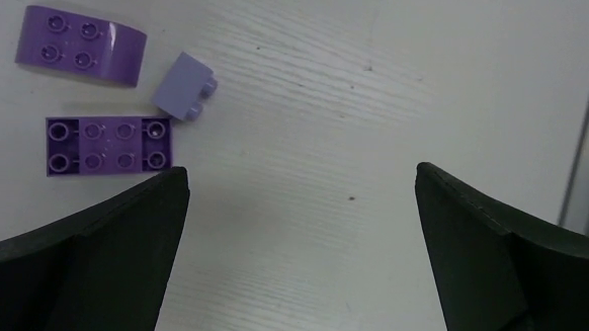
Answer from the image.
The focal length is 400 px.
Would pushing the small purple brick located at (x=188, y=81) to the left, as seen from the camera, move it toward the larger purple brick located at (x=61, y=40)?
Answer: Yes.
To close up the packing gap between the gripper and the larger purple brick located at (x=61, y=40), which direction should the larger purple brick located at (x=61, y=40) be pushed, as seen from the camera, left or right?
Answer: Right.
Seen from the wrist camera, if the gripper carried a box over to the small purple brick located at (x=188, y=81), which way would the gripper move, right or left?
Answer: Left.
